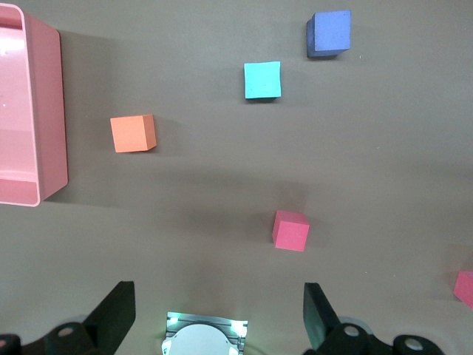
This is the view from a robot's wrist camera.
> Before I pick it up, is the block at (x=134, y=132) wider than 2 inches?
Yep.
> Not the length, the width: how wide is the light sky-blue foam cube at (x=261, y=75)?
Best guess: 2.3 inches.
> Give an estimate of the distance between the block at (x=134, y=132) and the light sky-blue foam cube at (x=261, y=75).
Roughly 9.7 inches.
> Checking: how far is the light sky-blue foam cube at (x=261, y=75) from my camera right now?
Estimated at 19.2 inches.
